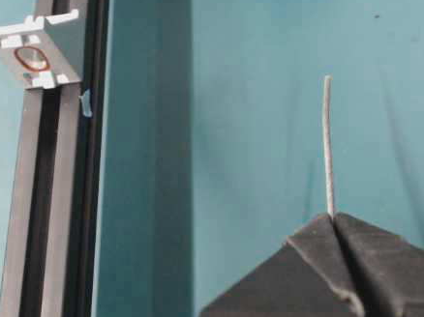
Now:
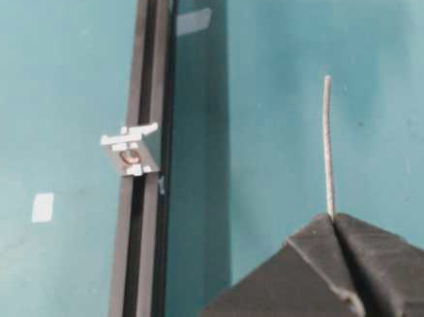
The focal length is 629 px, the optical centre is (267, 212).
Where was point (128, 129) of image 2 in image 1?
[35, 18]
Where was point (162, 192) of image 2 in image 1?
[86, 114]
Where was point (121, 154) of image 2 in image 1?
[16, 53]
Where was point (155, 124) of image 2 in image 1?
[75, 11]
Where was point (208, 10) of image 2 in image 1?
out of view
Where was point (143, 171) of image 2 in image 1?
[57, 82]
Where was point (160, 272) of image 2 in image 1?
[83, 233]
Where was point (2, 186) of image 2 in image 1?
out of view
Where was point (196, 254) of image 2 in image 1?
[142, 204]
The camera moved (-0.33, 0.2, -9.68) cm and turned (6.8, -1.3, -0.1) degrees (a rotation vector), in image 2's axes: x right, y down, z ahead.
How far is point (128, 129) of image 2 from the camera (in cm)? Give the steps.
Same point in image 1: (35, 18)
Lens distortion: small
Without the rotation = (35, 18) rotated by (-6.8, 1.3, 0.1) degrees = (58, 98)
Parallax in x = 58 - 128 = -70 px
Pixels from centre = 58 - 267 = -209 px
Depth = (focal length * move right - pixels from centre * move ahead) / parallax = (629 * (-0.33) - (-209) * (-9.68)) / (-70) = (-207.57 - 2023.12) / (-70) = -2230.69 / (-70) = 31.9 cm
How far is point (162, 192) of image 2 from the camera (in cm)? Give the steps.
Same point in image 1: (86, 114)
Lens distortion: small
Without the rotation = (86, 114) rotated by (-6.8, 1.3, 0.1) degrees = (103, 189)
Parallax in x = 103 - 162 = -59 px
Pixels from centre = 103 - 267 = -164 px
Depth = (focal length * move right - pixels from centre * move ahead) / parallax = (629 * (-0.33) - (-164) * (-9.68)) / (-59) = (-207.57 - 1587.52) / (-59) = -1795.09 / (-59) = 30.4 cm
